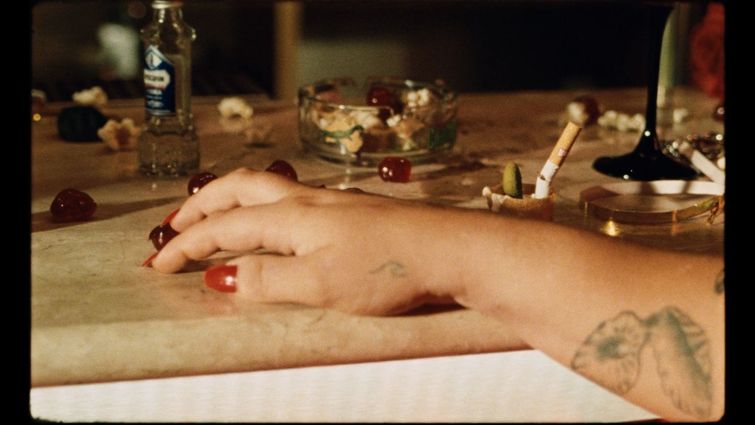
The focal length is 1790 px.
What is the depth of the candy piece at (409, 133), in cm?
111.1
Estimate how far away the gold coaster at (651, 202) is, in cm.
102.8
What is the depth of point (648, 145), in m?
1.108
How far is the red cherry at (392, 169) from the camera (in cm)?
107.9
